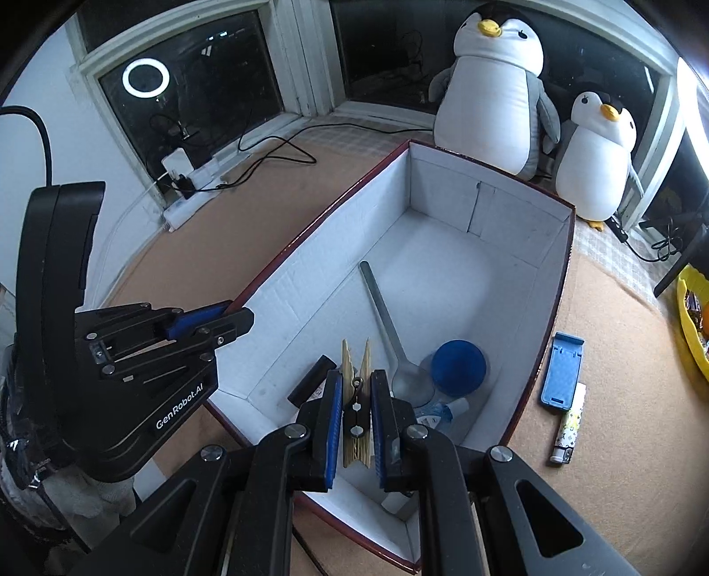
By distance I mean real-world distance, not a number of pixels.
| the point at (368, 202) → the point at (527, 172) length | 0.285m |
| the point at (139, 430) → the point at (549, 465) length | 0.293m |
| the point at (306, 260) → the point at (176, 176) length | 0.353m |
